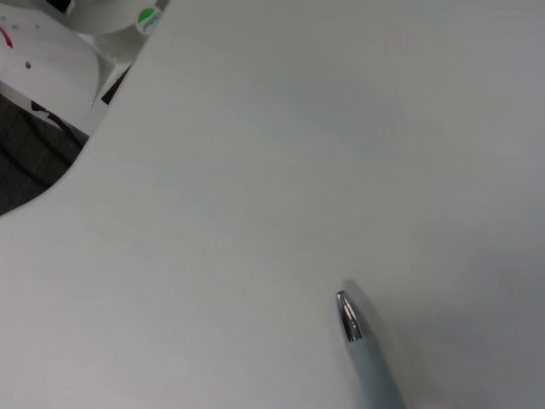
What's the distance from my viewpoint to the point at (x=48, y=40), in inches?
26.5 inches, roughly.
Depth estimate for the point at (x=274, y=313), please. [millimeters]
Its depth is about 186 millimeters.
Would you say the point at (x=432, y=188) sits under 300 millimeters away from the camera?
yes
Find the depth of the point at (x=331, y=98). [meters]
0.185 meters from the camera.
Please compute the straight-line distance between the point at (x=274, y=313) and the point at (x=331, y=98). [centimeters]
That's roughly 8.0 centimeters.
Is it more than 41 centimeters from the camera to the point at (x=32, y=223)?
no
